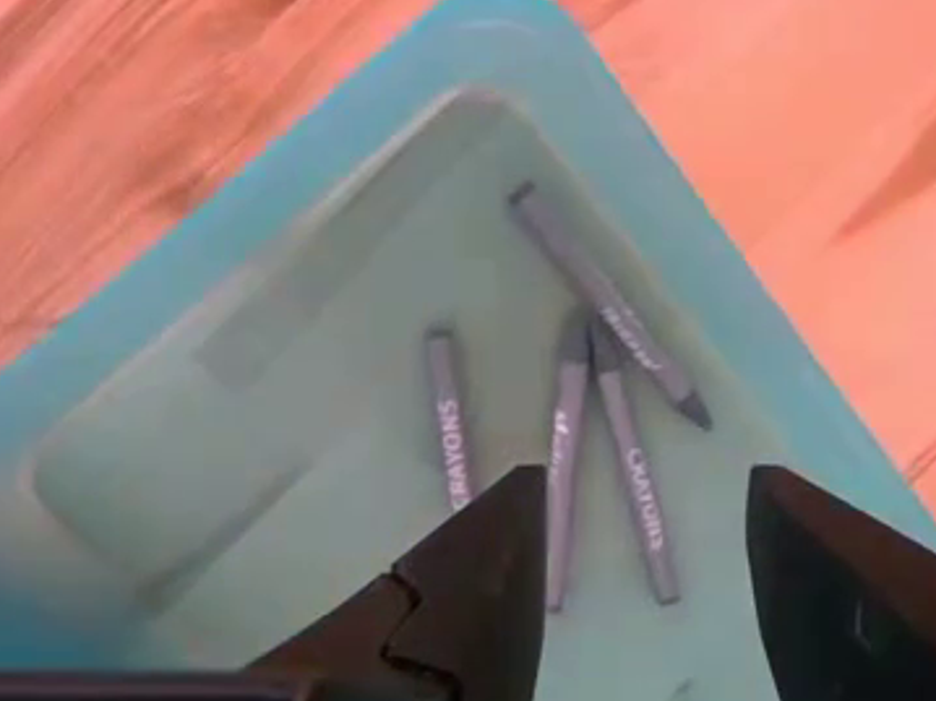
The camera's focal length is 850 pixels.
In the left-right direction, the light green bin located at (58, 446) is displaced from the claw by 6 in left.
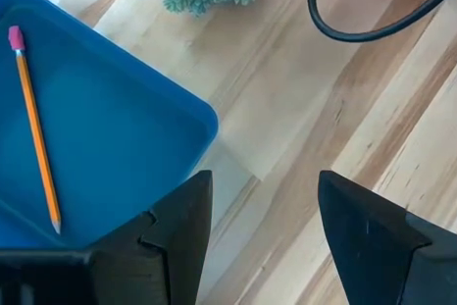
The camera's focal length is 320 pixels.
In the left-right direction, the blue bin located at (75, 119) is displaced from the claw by 7 in left.
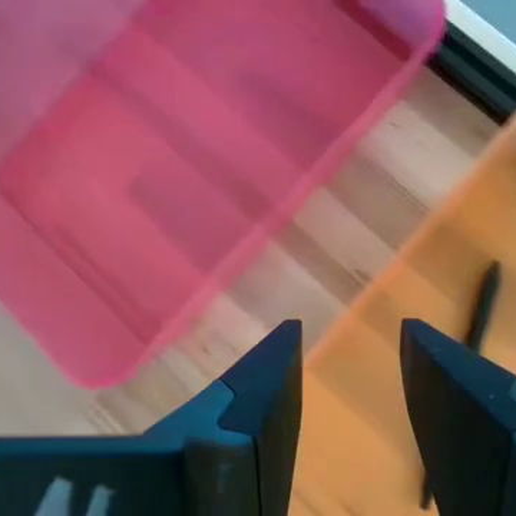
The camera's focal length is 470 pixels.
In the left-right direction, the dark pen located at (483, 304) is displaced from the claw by 4 in right.
